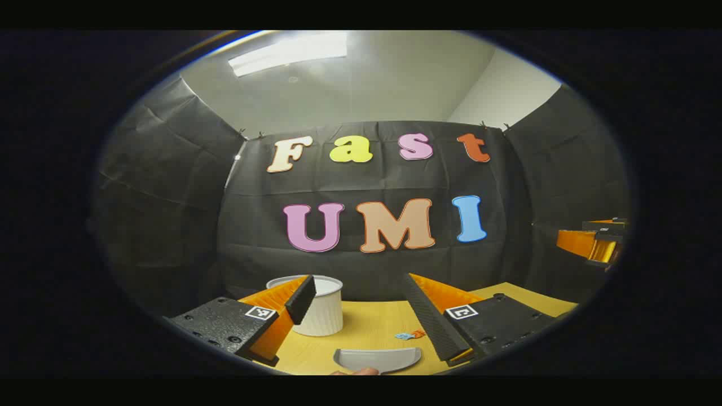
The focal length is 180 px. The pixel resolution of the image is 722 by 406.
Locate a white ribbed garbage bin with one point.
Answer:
(321, 313)

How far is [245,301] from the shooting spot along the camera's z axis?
0.083 m

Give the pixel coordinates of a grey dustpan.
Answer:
(378, 358)

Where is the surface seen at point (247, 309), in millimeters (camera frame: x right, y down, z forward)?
(-61, 64, 69)

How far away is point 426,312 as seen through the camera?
87mm

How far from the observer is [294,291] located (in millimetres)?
115

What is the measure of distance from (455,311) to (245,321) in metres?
0.106

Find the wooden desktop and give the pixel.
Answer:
[366, 324]

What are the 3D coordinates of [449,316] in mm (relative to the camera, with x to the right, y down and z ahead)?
(45, 62, 66)

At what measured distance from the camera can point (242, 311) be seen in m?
0.066

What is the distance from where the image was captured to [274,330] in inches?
2.65

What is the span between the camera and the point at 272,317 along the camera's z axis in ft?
0.228

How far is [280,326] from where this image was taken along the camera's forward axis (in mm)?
75

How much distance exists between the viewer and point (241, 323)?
0.181ft
